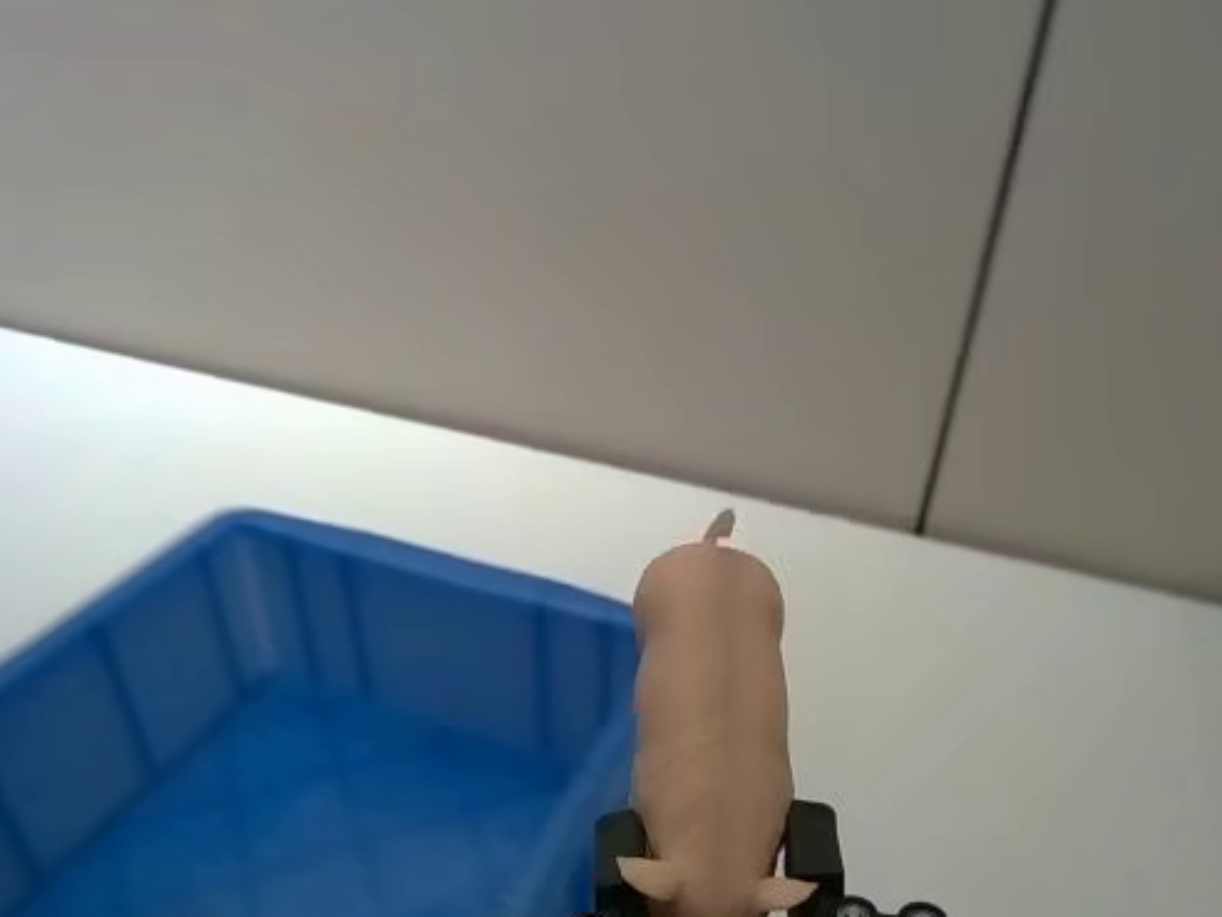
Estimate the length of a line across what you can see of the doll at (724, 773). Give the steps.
Physical size ≈ 2.7 cm
Opposite edges: (633, 782), (791, 767)
Apparent size = √((791 - 633)² + (782 - 767)²) = 159 px
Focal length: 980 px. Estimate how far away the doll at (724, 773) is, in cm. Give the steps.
Depth = focal length · physical size / apparent size = 980 · 2.7 / 159 = 16.6 cm
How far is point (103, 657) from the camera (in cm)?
29.8
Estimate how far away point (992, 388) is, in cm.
46.8
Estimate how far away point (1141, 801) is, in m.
0.37
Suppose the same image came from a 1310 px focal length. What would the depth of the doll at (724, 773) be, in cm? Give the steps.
Depth = focal length · physical size / apparent size = 1310 · 2.7 / 159 = 22.2 cm
